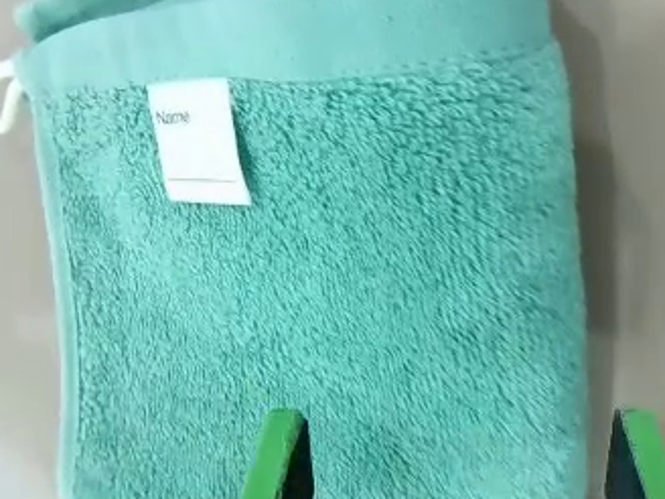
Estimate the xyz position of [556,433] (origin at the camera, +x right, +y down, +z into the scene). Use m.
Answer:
(0.049, 0.041, 0.155)

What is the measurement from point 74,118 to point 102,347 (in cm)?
7.0

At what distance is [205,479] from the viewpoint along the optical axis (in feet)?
0.69

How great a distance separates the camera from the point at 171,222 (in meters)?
0.20

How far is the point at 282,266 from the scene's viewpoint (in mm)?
177

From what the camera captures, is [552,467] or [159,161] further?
[159,161]

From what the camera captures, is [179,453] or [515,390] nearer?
[515,390]

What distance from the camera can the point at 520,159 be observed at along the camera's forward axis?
13.4 centimetres

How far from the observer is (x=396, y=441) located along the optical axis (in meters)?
0.17

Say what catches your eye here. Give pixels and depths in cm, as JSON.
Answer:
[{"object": "folded mint towel", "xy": [323, 321], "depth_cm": 17.5}]

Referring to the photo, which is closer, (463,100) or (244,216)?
(463,100)

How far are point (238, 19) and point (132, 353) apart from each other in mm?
111

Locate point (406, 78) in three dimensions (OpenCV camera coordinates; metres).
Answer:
(0.014, -0.033, 0.136)

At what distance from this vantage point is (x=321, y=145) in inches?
6.10

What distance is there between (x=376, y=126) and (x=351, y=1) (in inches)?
1.01

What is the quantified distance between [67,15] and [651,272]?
0.568ft

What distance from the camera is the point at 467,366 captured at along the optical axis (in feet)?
0.51

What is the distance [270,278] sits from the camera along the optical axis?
0.592 ft
